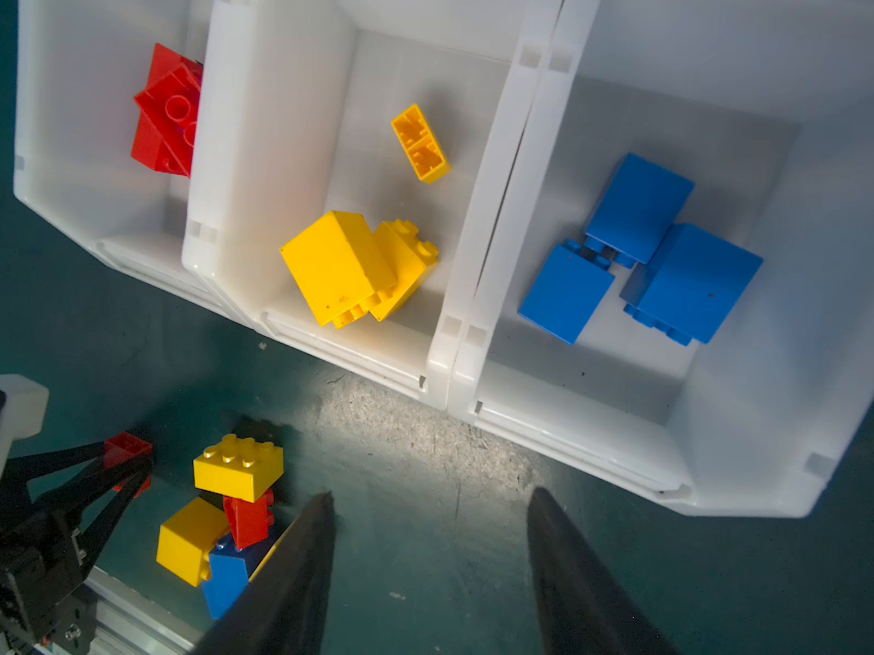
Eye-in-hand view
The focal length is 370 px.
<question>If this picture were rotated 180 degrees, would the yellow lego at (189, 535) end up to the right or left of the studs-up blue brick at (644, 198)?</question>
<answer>right</answer>
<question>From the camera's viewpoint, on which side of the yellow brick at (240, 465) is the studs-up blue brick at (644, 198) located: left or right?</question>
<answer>right</answer>
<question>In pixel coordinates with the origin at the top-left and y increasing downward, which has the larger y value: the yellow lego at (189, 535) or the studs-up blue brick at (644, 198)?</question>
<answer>the yellow lego</answer>
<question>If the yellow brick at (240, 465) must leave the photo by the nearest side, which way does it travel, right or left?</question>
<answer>left</answer>
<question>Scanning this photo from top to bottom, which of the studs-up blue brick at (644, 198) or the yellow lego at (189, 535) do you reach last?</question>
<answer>the yellow lego</answer>
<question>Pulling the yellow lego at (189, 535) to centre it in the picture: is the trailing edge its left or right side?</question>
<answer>left</answer>
